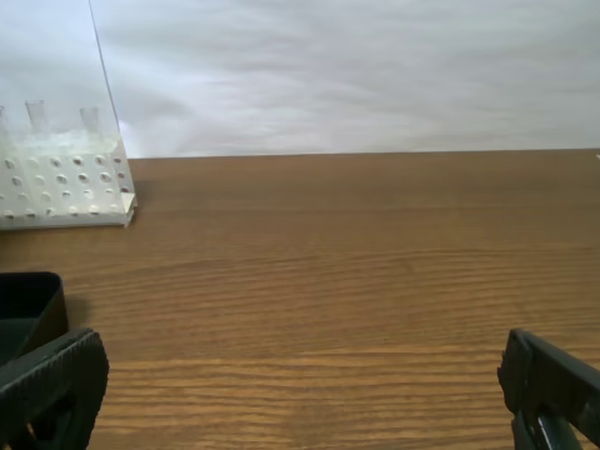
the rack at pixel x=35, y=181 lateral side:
left
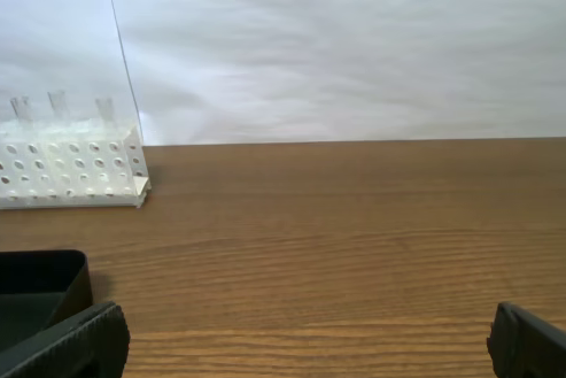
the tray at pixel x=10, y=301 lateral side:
left
